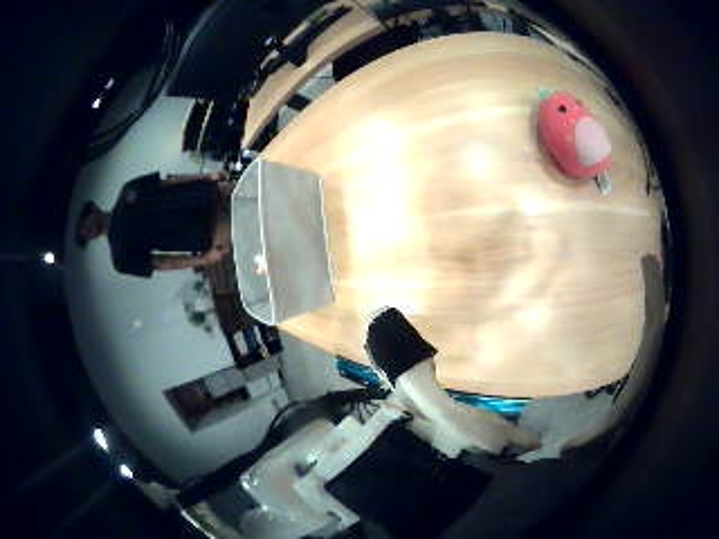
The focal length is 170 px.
(1) The spot at pixel (x=214, y=355) and the spot at pixel (x=304, y=290): which is further from the camera?
(A) the spot at pixel (x=214, y=355)
(B) the spot at pixel (x=304, y=290)
Solution: A
(2) Let me check the distance from the spot at pixel (x=268, y=391) to the spot at pixel (x=326, y=257).
(A) 591.8cm
(B) 355.0cm
(C) 213.0cm
(D) 986.3cm
Solution: B
(3) Depth check: which is nearer the camera, the spot at pixel (x=268, y=391) or the spot at pixel (x=302, y=133)?
(A) the spot at pixel (x=268, y=391)
(B) the spot at pixel (x=302, y=133)
Solution: B
(4) I'd like to know the distance between the spot at pixel (x=302, y=133) and the spot at pixel (x=457, y=295).
(A) 99.2cm
(B) 58.0cm
Solution: B
(5) How much distance separates the camera from the spot at pixel (x=495, y=373)?
(A) 29.4cm
(B) 19.9cm
(C) 13.5cm
(D) 9.1cm
Solution: B
(6) What depth does the camera see the spot at pixel (x=457, y=295) at?
(A) 39.7cm
(B) 23.9cm
(C) 110.2cm
(D) 66.2cm
Solution: B
(7) The spot at pixel (x=326, y=257) — depth?
(A) 38.9cm
(B) 60.9cm
Solution: A
(8) need distance the spot at pixel (x=214, y=355) to the spot at pixel (x=304, y=290)
(A) 505.2cm
(B) 951.9cm
(C) 268.1cm
(D) 1793.8cm
Solution: C
